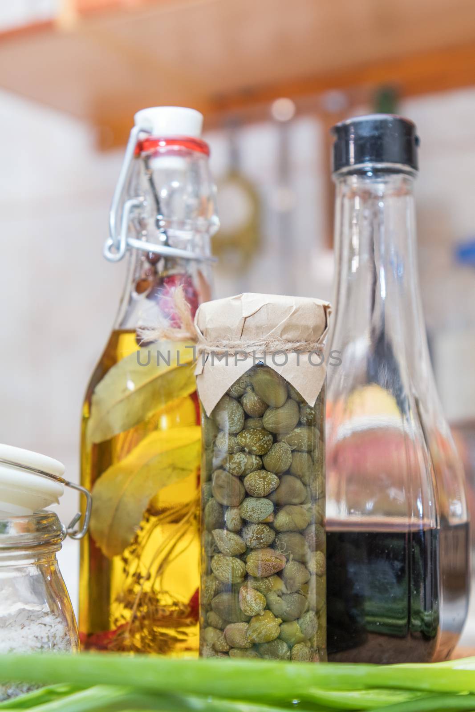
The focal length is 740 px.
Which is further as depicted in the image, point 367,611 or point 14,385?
point 14,385

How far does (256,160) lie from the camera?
118 centimetres

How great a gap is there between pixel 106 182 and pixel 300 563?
111 cm

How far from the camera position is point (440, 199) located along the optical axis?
1.03 meters

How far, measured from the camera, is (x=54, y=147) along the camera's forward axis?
1.37 metres

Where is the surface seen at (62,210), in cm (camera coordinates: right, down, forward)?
(-32, -27, 136)

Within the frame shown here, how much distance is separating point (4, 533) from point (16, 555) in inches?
0.5

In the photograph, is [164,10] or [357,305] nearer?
[357,305]

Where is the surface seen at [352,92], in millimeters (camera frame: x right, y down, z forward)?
(170, -391, 1099)

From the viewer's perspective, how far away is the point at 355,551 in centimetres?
34

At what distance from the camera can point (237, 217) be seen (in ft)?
3.68

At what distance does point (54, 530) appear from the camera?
11.6 inches

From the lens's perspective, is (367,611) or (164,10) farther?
(164,10)

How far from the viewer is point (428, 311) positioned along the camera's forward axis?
40.6 inches

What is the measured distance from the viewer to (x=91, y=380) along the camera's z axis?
40cm

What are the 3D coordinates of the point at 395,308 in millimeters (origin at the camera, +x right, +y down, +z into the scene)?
(79, -24, 369)

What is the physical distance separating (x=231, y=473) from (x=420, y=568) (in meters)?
0.10

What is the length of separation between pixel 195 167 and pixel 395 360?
0.51ft

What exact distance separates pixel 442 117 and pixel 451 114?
13mm

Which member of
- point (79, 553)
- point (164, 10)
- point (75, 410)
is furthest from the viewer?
point (75, 410)

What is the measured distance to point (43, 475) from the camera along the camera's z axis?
11.0 inches

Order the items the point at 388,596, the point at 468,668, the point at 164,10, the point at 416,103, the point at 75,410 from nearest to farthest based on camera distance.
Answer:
the point at 468,668 → the point at 388,596 → the point at 164,10 → the point at 416,103 → the point at 75,410

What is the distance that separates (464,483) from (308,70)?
846 mm
